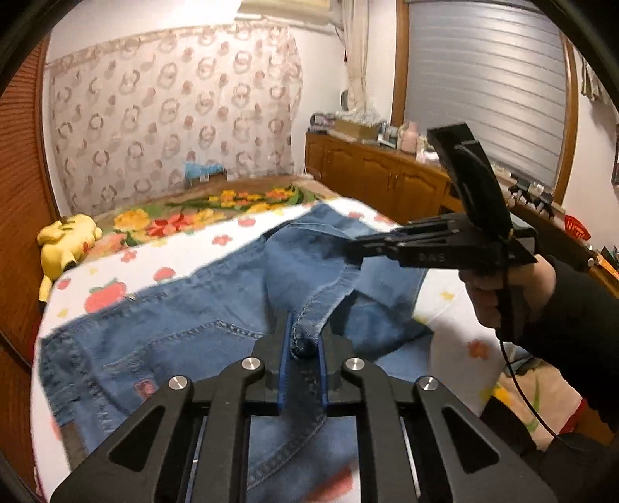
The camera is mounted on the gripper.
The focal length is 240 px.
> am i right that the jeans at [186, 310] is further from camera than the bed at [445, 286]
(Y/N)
N.
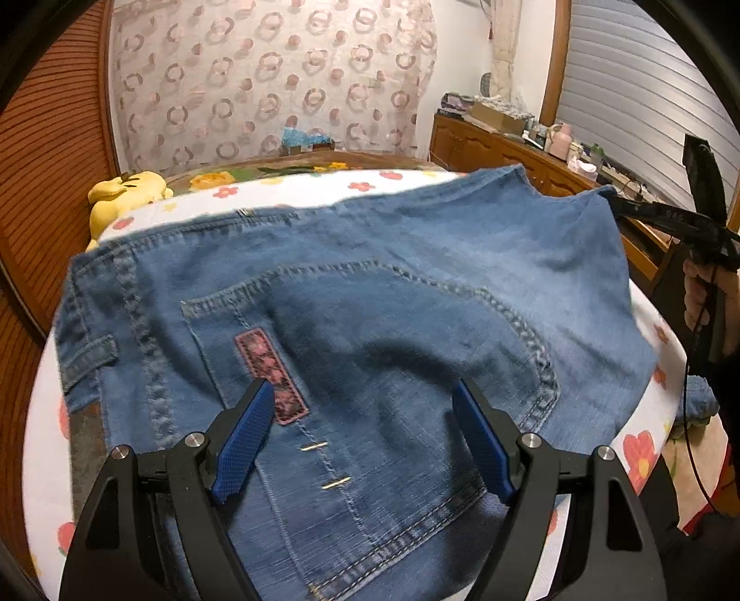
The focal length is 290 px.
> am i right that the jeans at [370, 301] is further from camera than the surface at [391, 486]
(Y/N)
Y.
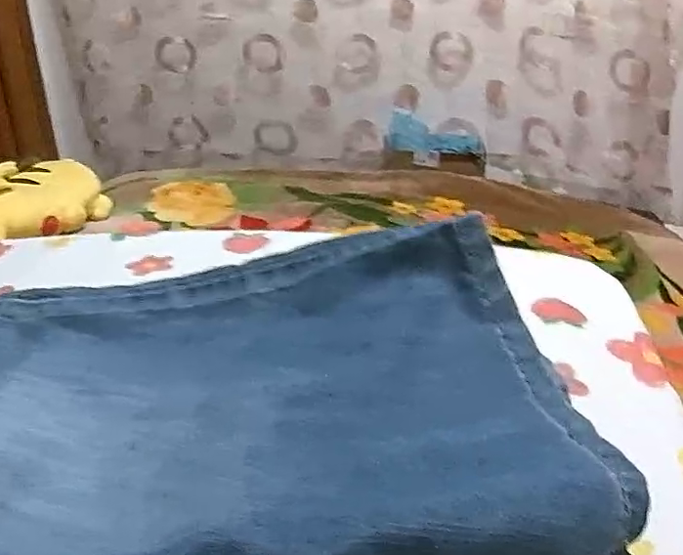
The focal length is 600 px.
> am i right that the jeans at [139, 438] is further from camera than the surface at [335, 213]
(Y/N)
N.
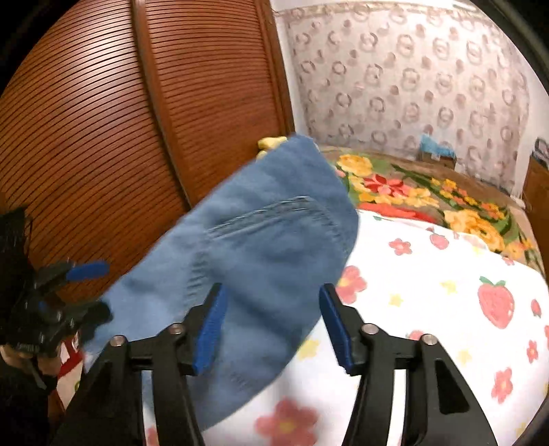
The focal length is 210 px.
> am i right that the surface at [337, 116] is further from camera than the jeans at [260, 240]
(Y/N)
Y.
